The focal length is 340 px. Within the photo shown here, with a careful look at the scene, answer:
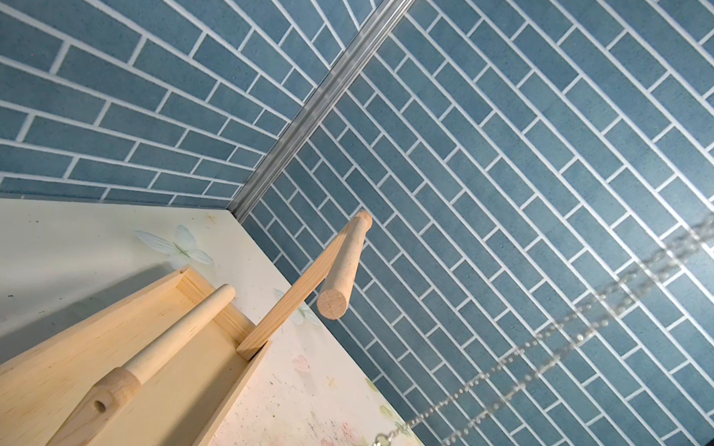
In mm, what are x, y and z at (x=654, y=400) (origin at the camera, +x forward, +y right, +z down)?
(588, 547, 304)

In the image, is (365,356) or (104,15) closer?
(104,15)

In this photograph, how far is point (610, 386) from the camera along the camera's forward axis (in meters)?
0.609

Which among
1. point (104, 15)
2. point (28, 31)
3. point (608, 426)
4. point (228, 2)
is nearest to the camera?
point (28, 31)

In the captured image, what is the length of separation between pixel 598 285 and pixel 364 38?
2.018 feet

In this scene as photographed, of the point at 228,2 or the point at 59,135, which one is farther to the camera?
the point at 228,2

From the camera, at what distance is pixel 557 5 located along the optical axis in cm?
63.2

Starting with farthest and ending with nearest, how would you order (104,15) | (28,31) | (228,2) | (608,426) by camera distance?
(608,426) > (228,2) > (104,15) > (28,31)

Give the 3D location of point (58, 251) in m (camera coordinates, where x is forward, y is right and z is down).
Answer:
(0.375, -0.322, 0.030)

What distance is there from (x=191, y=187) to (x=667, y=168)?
820mm

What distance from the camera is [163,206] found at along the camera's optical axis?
0.614 m

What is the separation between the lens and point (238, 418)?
1.248ft

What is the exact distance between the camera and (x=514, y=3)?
2.139ft

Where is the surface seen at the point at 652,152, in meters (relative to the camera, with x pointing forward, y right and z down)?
(0.590, 0.494, -0.106)

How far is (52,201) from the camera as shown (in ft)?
1.369

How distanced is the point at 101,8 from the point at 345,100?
1.448 feet

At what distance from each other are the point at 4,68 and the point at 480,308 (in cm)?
72.0

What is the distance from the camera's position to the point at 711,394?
0.564 meters

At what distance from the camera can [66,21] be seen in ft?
1.147

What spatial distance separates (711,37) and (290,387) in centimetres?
81.6

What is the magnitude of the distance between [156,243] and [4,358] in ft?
0.791

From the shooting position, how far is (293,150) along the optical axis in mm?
769
